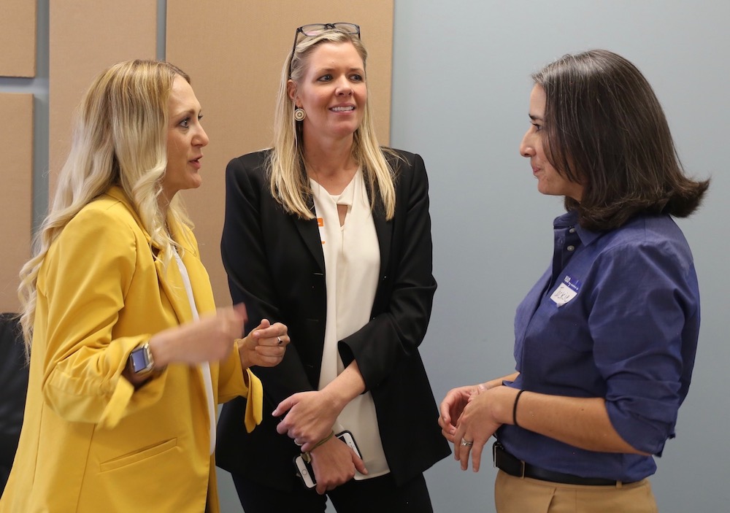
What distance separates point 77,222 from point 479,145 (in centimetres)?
178

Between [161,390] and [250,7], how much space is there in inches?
71.8

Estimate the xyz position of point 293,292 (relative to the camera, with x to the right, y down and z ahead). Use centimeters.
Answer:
(-20, 10, 202)

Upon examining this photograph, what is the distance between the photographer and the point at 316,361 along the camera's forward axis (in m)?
2.01

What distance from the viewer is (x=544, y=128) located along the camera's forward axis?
5.32 ft

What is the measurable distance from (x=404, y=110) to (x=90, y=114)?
59.3 inches

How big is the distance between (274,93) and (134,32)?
0.58 metres

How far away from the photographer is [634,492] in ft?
4.99

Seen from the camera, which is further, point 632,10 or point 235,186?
point 632,10

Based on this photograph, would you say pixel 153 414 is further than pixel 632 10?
No

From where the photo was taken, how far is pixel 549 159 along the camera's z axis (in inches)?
63.6

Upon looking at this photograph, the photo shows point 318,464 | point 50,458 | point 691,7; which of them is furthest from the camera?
point 691,7

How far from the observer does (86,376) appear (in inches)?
54.6

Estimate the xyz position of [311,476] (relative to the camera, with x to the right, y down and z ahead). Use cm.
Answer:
(-15, 60, 200)

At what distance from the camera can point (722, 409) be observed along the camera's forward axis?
9.14ft

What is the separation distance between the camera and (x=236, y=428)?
206cm

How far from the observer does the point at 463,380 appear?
2953mm

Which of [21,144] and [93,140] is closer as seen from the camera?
[93,140]

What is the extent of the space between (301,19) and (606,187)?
1.69 meters

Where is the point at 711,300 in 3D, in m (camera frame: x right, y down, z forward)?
(1.31, 0.17, 2.78)

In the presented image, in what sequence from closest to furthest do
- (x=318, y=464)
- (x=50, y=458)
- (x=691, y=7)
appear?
(x=50, y=458), (x=318, y=464), (x=691, y=7)

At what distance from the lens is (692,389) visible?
2805mm

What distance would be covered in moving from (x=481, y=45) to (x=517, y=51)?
138 mm
